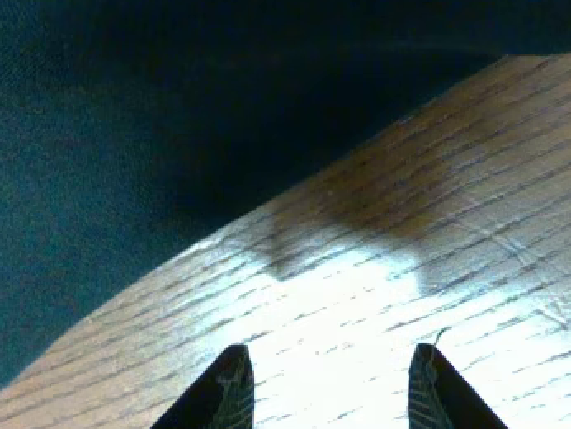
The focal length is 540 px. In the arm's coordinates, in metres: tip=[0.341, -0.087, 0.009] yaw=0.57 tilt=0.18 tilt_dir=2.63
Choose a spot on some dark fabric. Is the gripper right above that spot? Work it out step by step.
Dark fabric: pixel (60, 116)
Where the gripper would land: (340, 323)
Error right in the picture ≈ -0.055 m
Error up in the picture ≈ 0.045 m
Picture right, in the arm's axes = (cos(yaw), sin(yaw)) = (cos(0.57), sin(0.57)) = (0.842, 0.540)
Picture up, in the arm's axes = (-sin(yaw), cos(yaw)) = (-0.540, 0.842)
Move = error right · picture right + error up · picture up = -0.055 · (0.842, 0.540) + 0.045 · (-0.540, 0.842) = (-0.071, 0.008) m
Goal = tip + move = (0.341, -0.087) + (-0.071, 0.008) = (0.270, -0.079) m
Length of the move = √((-0.071)² + 0.008²) = 0.071 m
Lined up (within 0.02 m)? 0.071 ≥ 0.02, so no
